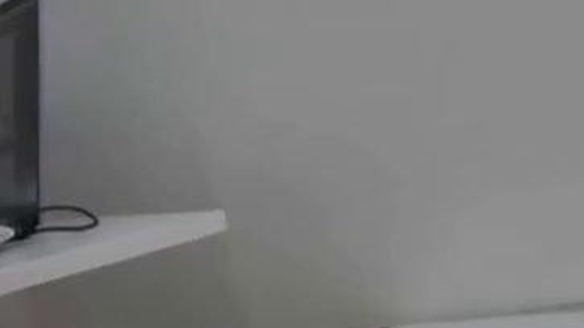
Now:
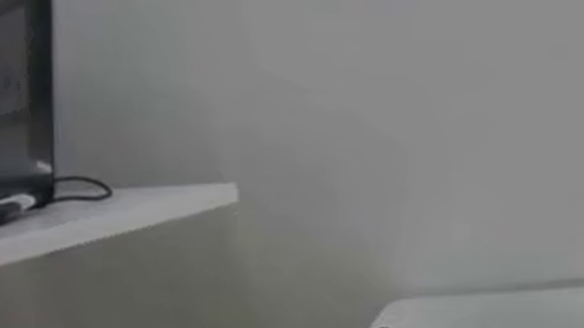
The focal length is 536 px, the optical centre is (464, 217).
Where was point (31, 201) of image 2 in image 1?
[10, 232]
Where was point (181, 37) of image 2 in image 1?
[174, 62]
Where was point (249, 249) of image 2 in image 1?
[244, 276]
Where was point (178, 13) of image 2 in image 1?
[171, 38]
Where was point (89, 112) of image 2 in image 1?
[82, 139]
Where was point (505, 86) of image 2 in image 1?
[503, 105]
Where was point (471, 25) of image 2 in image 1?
[467, 44]
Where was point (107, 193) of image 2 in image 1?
[93, 222]
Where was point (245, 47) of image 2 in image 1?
[238, 71]
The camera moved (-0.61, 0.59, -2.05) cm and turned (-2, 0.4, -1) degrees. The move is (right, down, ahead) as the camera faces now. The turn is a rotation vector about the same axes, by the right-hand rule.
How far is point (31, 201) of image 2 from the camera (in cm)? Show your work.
In image 1: (10, 232)
Lens distortion: too large to triangulate
Depth ≈ 47.3 cm
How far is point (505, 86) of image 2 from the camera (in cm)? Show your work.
In image 1: (503, 105)
Lens distortion: small
Without the rotation = (503, 105) rotated by (2, -0.4, 1) degrees = (502, 86)
Parallax in x = 502 − 505 = -3 px, too small to triangulate
Depth ≈ 68.3 cm
